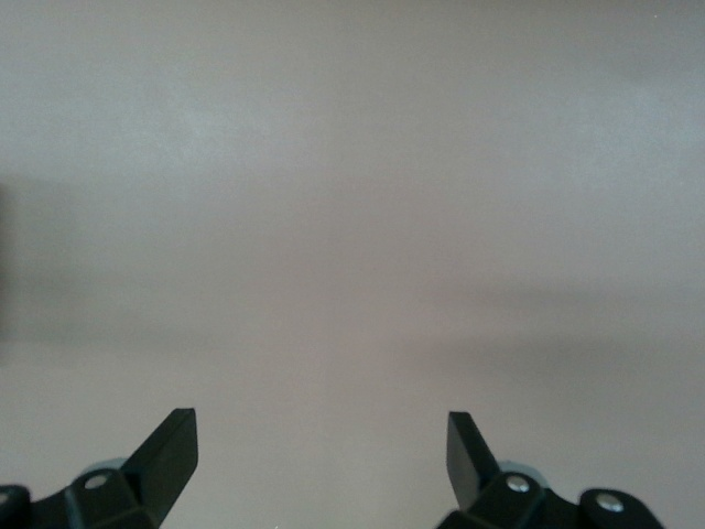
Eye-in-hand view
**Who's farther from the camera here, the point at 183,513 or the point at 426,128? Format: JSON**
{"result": "point at 183,513"}

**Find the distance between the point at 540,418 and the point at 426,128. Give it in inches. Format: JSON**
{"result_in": 15.9}

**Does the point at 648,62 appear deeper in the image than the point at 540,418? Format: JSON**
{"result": false}

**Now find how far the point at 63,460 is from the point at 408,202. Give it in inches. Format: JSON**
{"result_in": 23.6}

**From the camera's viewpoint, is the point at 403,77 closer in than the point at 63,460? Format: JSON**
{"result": true}

